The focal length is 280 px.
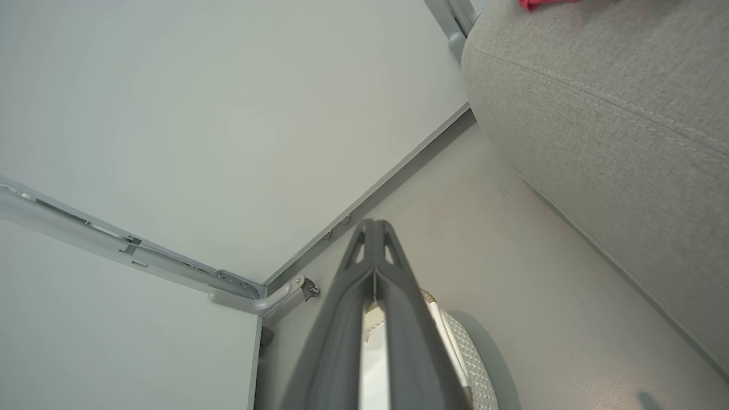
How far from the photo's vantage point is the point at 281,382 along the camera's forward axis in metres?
0.835

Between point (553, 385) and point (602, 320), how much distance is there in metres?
0.117

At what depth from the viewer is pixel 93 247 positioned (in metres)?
0.696

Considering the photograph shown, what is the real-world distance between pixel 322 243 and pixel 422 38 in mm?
727

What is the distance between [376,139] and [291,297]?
0.650 m

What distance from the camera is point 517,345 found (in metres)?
0.455

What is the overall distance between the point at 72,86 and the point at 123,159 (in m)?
0.182

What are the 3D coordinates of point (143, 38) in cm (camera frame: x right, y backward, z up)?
(-45.1, -53.7, 37.5)

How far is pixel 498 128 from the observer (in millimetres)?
375

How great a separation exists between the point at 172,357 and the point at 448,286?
27.52 inches

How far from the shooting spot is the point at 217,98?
2.105 feet

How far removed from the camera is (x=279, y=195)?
0.834 m

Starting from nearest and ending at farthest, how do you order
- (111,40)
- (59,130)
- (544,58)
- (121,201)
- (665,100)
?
(665,100) → (544,58) → (111,40) → (59,130) → (121,201)

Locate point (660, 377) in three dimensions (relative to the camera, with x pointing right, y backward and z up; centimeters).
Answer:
(36.4, -32.3, -19.0)

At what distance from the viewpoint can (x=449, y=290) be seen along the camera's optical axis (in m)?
0.596

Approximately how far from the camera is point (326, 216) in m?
0.907

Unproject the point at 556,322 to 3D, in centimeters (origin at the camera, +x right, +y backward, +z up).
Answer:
(29.9, -43.4, -15.5)

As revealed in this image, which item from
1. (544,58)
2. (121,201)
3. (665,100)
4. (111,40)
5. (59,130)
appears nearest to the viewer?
(665,100)

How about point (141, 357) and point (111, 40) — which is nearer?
point (111, 40)

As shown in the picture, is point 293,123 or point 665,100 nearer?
point 665,100

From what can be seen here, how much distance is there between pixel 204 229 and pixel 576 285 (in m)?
0.955

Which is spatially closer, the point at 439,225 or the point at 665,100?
the point at 665,100

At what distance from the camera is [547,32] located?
0.254m
